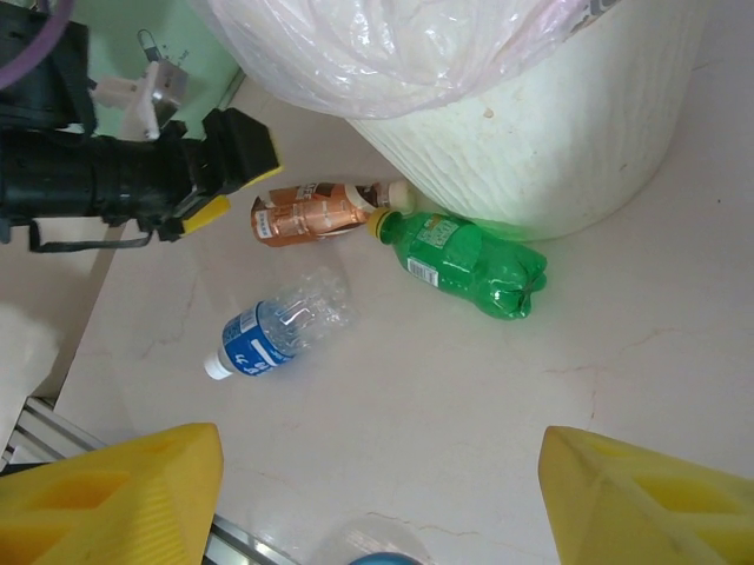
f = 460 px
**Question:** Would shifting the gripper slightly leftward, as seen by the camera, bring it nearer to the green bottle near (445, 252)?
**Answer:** No.

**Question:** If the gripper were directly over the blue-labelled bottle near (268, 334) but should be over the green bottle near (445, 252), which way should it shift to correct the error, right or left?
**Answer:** Right.

